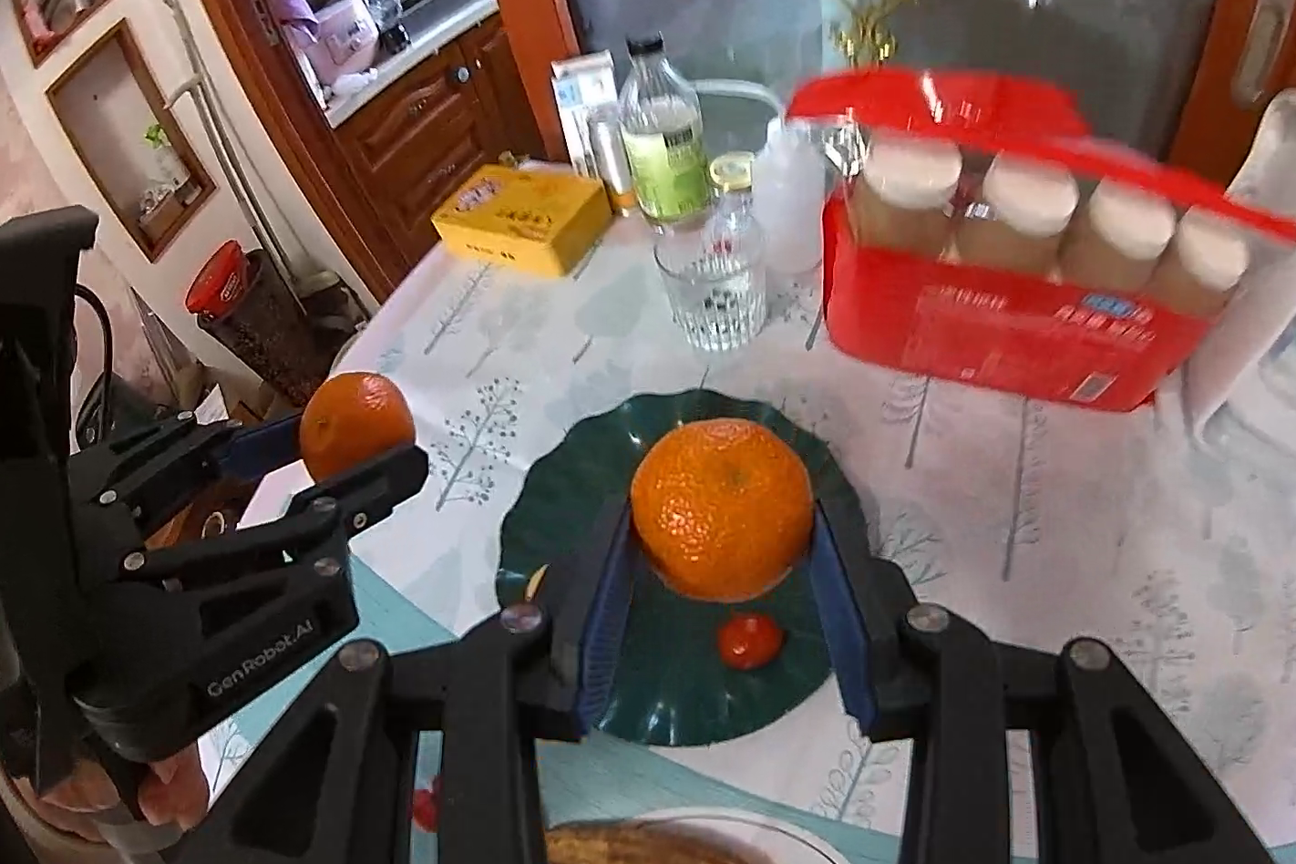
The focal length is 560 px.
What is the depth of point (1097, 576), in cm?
30.6
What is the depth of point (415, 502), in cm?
39.5
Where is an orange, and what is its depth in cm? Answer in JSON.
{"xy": [717, 494], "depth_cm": 10.7}
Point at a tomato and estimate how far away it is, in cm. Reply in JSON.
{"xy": [753, 638], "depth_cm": 29.4}
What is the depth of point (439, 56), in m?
1.174
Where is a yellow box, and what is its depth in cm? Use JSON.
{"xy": [535, 222], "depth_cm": 50.5}
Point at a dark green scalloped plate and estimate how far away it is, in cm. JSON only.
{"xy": [676, 695], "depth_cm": 29.5}
